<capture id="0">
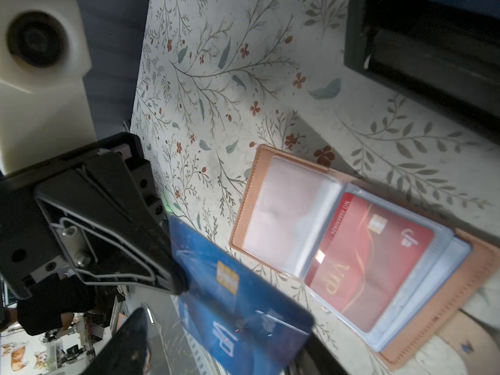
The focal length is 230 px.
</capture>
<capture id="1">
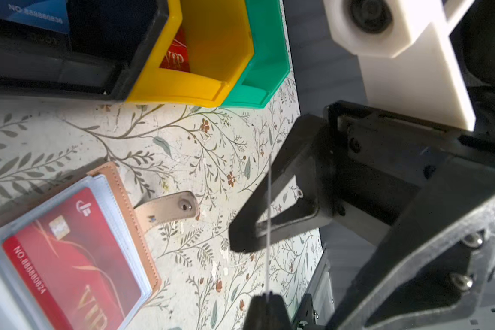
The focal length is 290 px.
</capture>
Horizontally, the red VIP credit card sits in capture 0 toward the right.
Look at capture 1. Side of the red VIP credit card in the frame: left.
